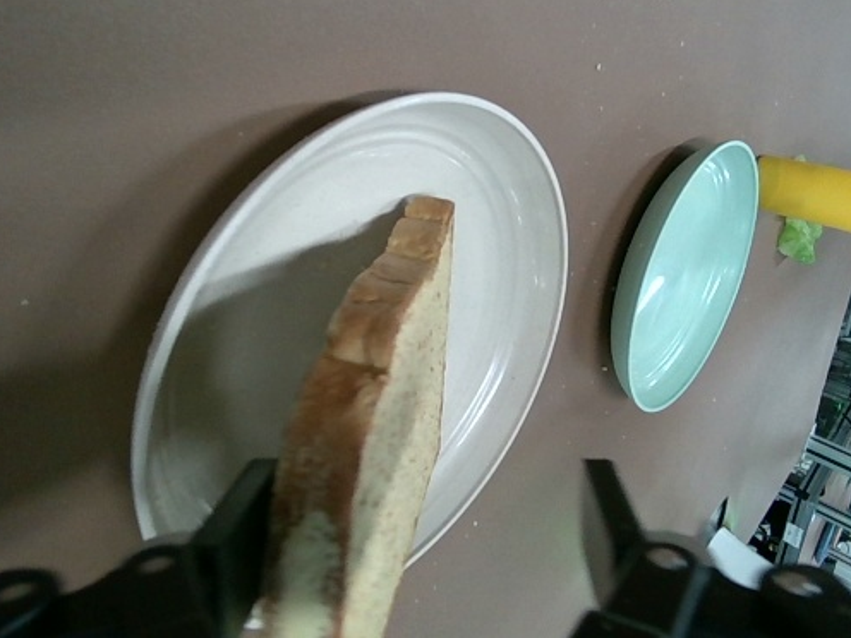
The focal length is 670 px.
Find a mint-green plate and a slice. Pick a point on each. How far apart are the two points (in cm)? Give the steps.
Mint-green plate: pixel (685, 261), depth: about 50.3 cm
Slice: pixel (361, 448), depth: about 13.4 cm
Difference across the image: about 18.3 cm
Depth difference = 50.3 - 13.4 = 36.9 cm
Straight-line distance = sqrt(difference across the image^2 + depth difference^2) = sqrt(18.3^2 + 36.9^2) = 41.2 cm
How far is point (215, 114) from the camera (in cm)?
19.0
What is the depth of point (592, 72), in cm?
33.9
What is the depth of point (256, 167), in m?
0.204
